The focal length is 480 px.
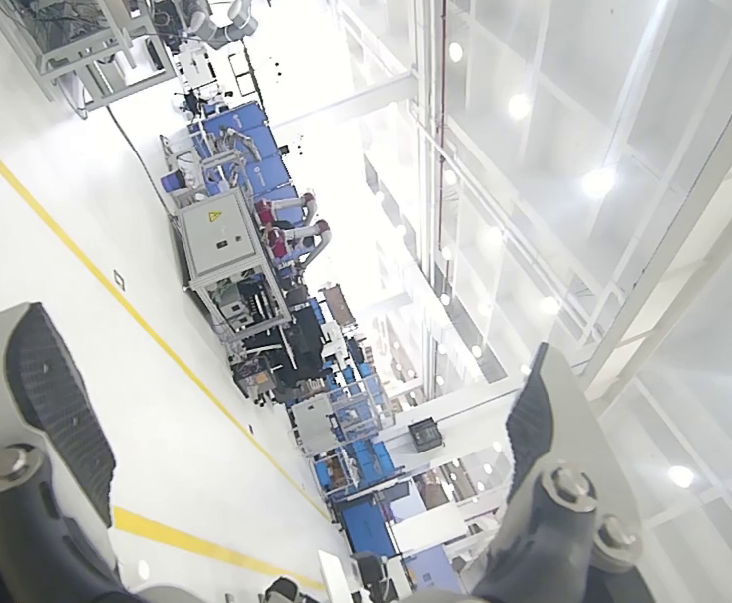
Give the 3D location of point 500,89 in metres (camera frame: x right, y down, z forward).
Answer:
(2.194, -3.485, 8.178)

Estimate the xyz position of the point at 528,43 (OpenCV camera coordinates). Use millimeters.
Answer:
(2395, -3820, 7385)

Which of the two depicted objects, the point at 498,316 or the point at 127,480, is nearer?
the point at 127,480

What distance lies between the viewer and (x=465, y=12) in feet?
26.38

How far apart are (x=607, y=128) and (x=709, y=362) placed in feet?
12.56

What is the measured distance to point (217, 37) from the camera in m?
3.50

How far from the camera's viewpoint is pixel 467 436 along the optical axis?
9.15 m

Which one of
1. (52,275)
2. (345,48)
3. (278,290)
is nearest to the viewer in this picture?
(52,275)

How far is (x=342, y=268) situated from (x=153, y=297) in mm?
5498

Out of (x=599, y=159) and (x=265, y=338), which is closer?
(x=265, y=338)

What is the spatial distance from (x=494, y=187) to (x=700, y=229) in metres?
3.45

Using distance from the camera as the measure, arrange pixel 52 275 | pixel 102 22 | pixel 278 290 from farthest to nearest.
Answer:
1. pixel 278 290
2. pixel 102 22
3. pixel 52 275

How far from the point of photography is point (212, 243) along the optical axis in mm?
5045

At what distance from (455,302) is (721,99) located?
5397 millimetres

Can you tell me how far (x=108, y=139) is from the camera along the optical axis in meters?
4.03

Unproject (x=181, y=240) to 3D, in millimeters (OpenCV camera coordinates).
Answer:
(-2131, -708, 5336)

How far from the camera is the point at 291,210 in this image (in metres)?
5.69

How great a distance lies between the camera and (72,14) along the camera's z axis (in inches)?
129.87

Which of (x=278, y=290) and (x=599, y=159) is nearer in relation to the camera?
(x=278, y=290)

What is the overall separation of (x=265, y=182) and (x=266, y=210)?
1423mm

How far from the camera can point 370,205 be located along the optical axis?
917.5 centimetres

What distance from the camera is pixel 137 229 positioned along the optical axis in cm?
388.1

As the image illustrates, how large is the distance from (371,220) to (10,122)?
23.432 ft
